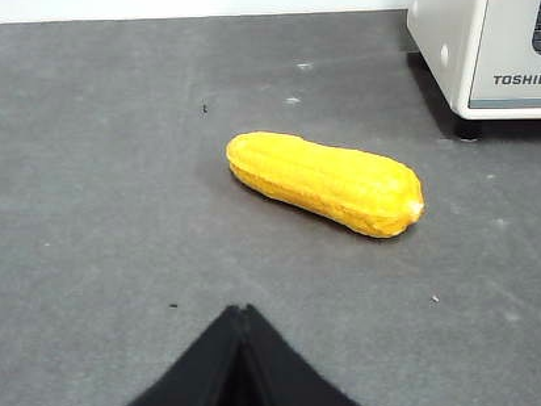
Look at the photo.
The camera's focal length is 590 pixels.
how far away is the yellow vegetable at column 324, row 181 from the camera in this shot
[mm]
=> about 345 mm
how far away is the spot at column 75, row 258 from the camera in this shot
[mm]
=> about 343 mm
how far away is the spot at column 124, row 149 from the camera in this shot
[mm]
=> about 457 mm
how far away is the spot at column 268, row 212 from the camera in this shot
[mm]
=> about 380 mm
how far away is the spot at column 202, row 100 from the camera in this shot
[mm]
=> about 531 mm
